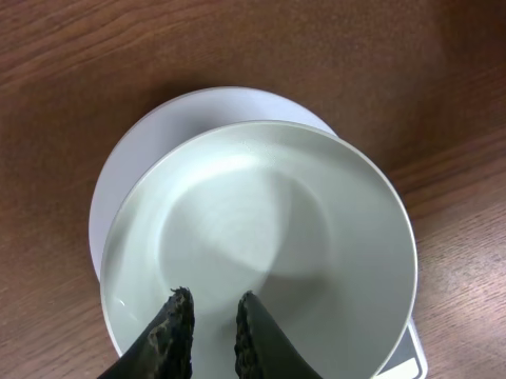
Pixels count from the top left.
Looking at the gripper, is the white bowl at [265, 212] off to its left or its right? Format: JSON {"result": "right"}
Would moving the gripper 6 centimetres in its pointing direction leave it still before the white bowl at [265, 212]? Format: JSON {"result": true}
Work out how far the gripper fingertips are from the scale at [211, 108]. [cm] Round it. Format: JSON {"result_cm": 10}
